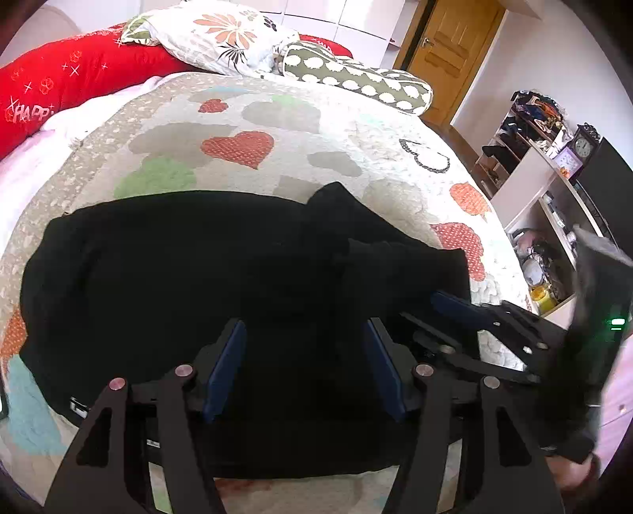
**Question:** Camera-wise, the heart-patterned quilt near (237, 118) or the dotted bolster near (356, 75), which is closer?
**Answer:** The heart-patterned quilt is nearer.

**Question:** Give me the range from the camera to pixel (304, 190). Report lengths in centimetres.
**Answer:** It's roughly 24.5cm from the lens.

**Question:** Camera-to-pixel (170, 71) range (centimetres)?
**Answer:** 41.7cm, roughly.

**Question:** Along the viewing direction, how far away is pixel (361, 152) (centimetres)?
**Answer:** Maybe 32.4cm.

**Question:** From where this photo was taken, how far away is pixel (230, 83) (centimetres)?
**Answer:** Close to 40.1cm.

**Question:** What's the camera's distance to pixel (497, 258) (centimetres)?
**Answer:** Close to 26.7cm.

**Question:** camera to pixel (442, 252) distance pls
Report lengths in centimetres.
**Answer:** Somewhere near 19.5cm.

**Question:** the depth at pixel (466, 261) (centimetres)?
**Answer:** I'd say 20.4cm.

